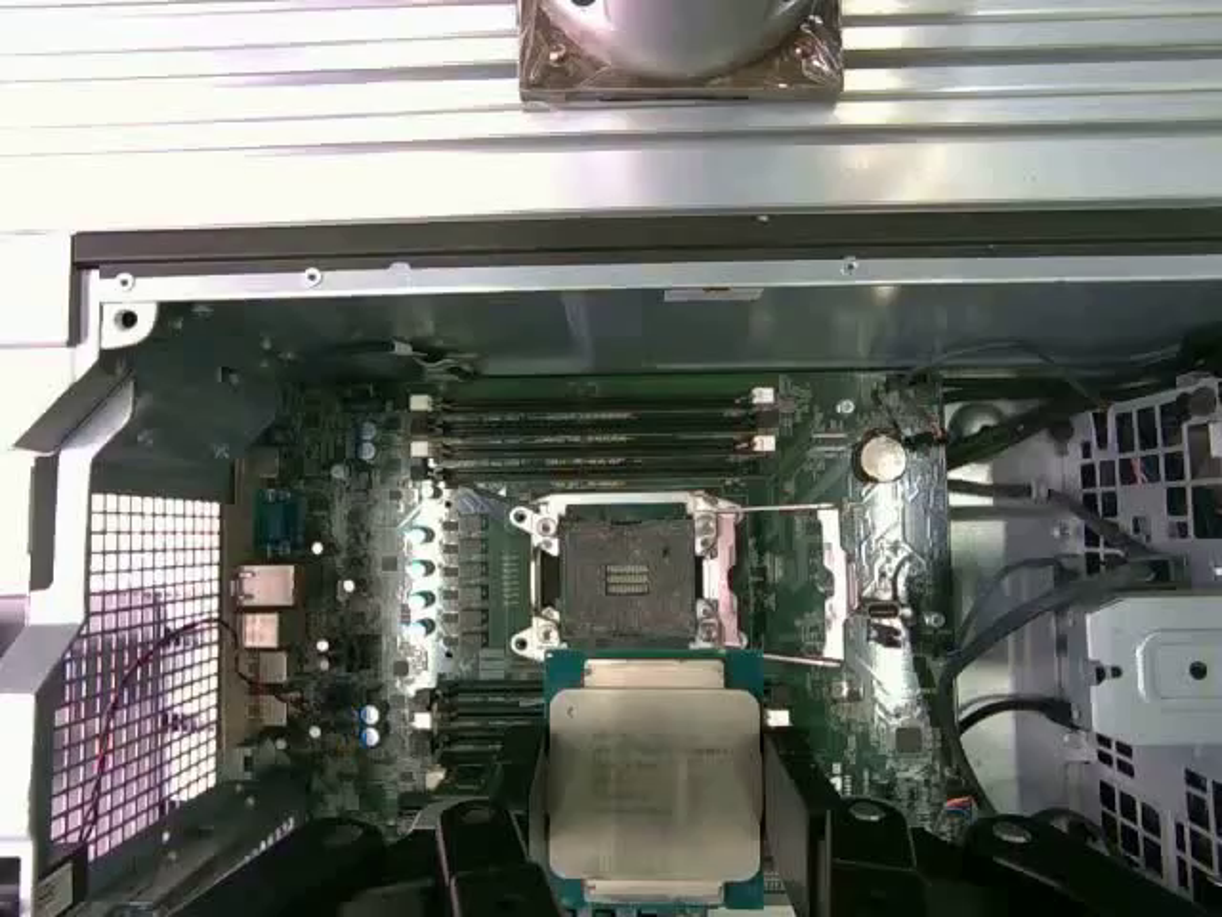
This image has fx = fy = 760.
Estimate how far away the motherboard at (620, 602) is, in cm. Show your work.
True size ≈ 30.0 cm
Opposite edges: (243, 609), (947, 596)
Apparent size = sqrt((947 - 243)^2 + (609 - 596)^2) = 704 px
Distance = focal length * true size / apparent size = 760 * 30.0 / 704 = 32.4 cm
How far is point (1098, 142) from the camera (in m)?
0.364
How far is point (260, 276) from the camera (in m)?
0.196
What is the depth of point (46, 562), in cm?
20.9
